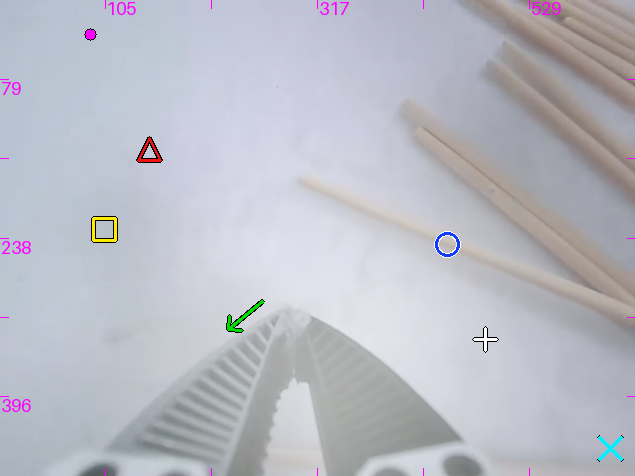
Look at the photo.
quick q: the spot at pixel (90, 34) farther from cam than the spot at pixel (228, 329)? Yes
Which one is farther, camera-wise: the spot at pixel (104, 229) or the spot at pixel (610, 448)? The spot at pixel (104, 229)
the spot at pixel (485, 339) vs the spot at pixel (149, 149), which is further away The spot at pixel (149, 149)
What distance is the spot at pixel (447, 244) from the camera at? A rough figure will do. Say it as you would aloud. One hundred fifty-nine millimetres
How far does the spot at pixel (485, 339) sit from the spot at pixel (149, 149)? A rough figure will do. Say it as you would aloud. One hundred fifty-three millimetres
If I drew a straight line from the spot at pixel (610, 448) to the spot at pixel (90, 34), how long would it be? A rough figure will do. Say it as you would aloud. Two hundred seventy-four millimetres
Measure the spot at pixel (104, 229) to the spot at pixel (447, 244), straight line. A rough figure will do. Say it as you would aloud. One hundred thirty-four millimetres
